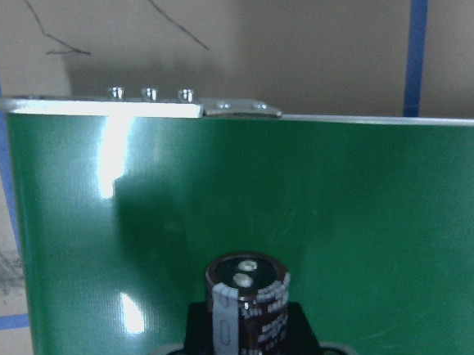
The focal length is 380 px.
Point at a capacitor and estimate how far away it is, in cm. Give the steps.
Position in the image: (247, 282)
Opposite edges: (212, 318), (287, 318)
Size in the image = 287 - 212 = 75 px
True size ≈ 2.7 cm
Depth = focal length × true size / size in the image = 380 × 2.7 / 75 = 13.7 cm
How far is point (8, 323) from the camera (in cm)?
25.0
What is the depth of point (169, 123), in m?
0.15
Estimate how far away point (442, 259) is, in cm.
18.5
